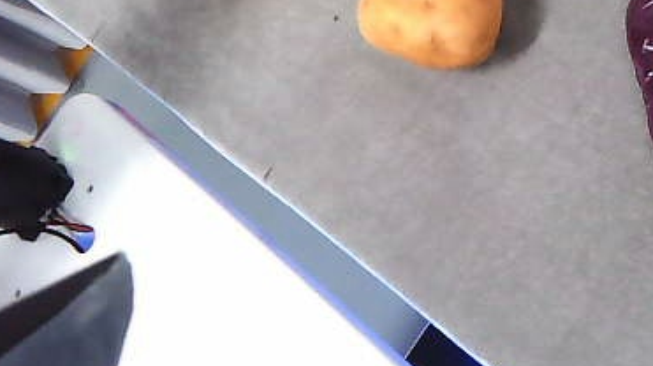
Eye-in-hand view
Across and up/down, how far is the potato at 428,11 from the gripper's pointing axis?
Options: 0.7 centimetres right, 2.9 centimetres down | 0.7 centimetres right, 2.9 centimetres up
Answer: 0.7 centimetres right, 2.9 centimetres down
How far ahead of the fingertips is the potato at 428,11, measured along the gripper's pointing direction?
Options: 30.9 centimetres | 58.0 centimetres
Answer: 30.9 centimetres
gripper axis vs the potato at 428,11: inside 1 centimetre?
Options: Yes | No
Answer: No
